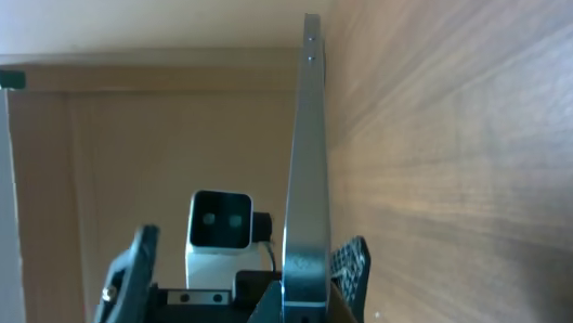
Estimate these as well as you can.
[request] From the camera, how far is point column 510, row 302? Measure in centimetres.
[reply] Around 21.0 centimetres.
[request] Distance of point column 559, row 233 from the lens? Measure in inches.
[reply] Point column 559, row 233 sits about 6.8 inches away.
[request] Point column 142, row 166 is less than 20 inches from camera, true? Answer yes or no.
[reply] No
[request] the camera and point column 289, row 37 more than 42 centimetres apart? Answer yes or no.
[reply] Yes
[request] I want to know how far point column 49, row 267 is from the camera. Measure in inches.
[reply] The depth is 34.0 inches.
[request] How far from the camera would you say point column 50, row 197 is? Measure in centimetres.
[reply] 86.2 centimetres, roughly.
